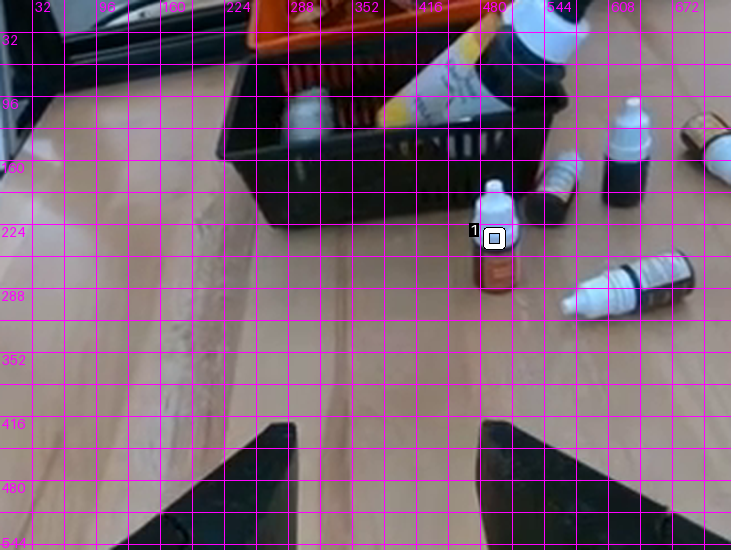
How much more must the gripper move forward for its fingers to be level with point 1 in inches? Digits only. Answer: 7.5
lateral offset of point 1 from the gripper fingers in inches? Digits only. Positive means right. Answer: +2.4
